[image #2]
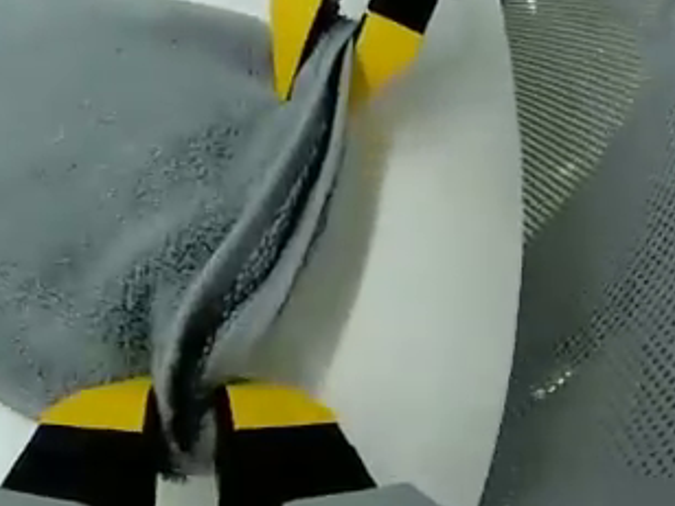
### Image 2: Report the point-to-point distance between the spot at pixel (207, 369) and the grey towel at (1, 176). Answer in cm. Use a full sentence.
The vector from the spot at pixel (207, 369) to the grey towel at (1, 176) has a length of 10.3 cm.

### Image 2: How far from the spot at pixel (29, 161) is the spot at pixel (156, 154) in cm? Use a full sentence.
The distance from the spot at pixel (156, 154) to the spot at pixel (29, 161) is 4.8 cm.

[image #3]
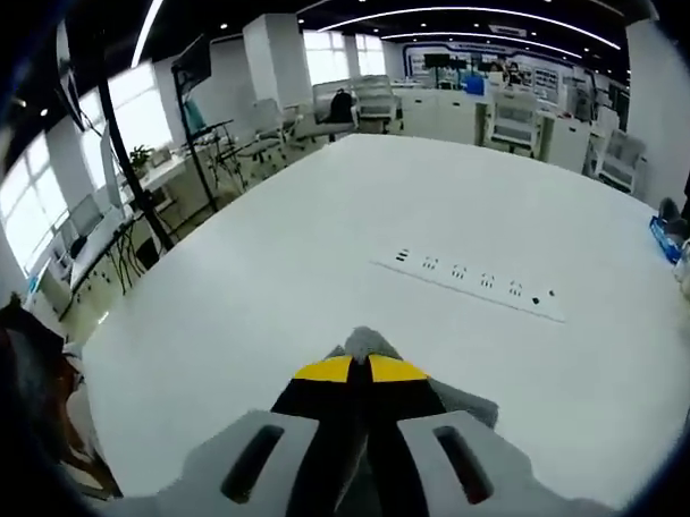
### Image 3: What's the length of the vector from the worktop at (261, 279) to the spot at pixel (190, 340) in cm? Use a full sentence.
Taking depth into account, the worktop at (261, 279) and the spot at pixel (190, 340) are 15.2 cm apart.

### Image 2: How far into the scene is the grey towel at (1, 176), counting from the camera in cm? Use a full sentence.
From the lens, the grey towel at (1, 176) is about 13.1 cm away.

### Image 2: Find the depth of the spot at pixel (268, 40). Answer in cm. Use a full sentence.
The distance from the camera to the spot at pixel (268, 40) comes out to 18.9 cm.

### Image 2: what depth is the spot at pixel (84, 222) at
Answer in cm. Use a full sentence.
The spot at pixel (84, 222) is at a depth of 13.3 cm.

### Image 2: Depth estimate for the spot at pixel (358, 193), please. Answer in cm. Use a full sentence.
The image puts the spot at pixel (358, 193) at a depth of 17.0 cm.

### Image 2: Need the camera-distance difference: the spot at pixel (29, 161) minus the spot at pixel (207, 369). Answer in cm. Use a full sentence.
The spot at pixel (29, 161) is more remote from the camera than the spot at pixel (207, 369) by 2.5 cm.

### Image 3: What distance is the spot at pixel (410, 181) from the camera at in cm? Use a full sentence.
From the lens, the spot at pixel (410, 181) is about 50.9 cm away.

